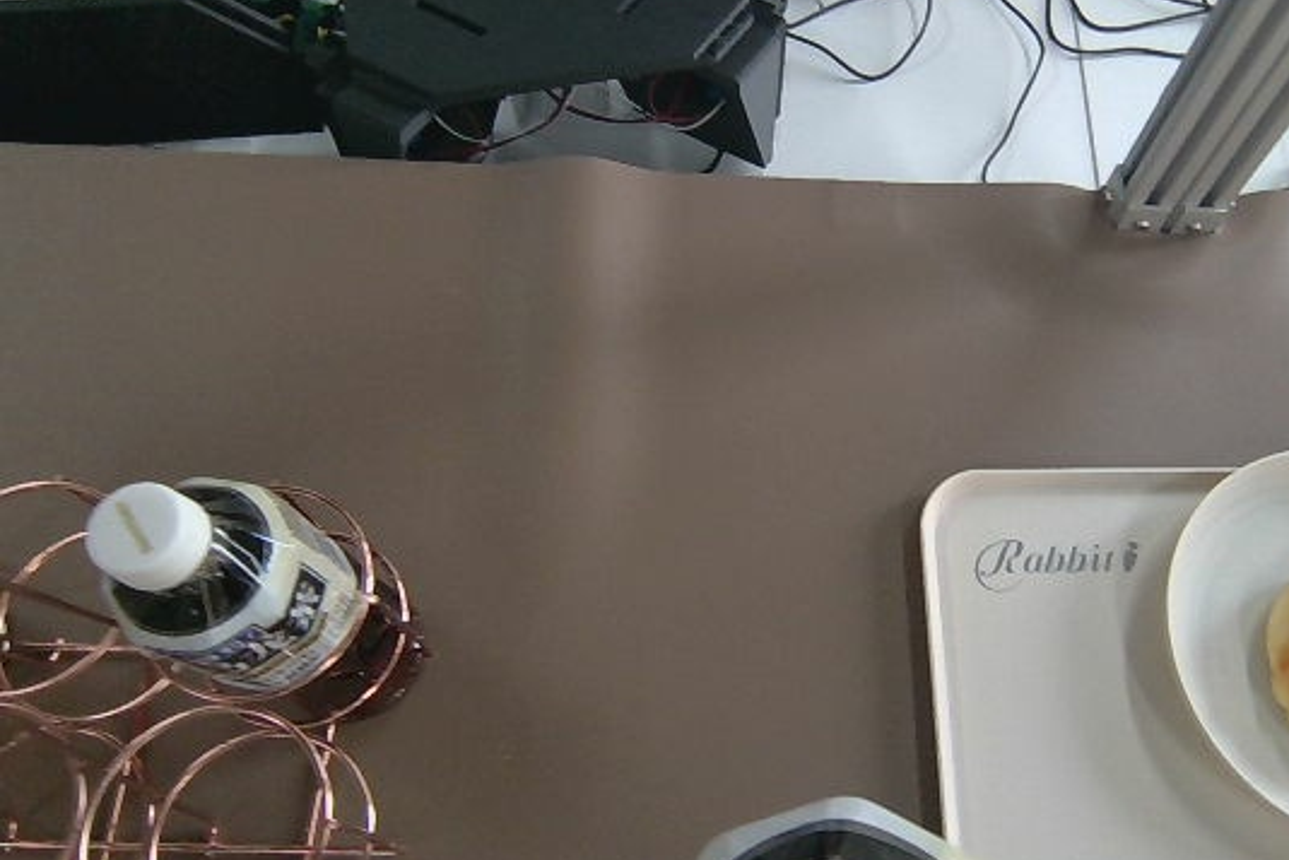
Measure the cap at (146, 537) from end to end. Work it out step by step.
True size ≈ 3.1 cm
Opposite edges: (124, 584), (171, 489)
Size in pixels = √((171 − 124)² + (584 − 489)²) = 106 px
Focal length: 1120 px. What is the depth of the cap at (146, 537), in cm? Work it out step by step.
Depth = focal length × true size ÷ size in pixels = 1120 × 3.1 ÷ 106 = 32.8 cm
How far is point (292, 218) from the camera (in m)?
0.643
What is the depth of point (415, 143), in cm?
69.2
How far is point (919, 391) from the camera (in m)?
0.625
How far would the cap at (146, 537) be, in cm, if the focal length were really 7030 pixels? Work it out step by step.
Depth = focal length × true size ÷ size in pixels = 7030 × 3.1 ÷ 106 = 205.6 cm
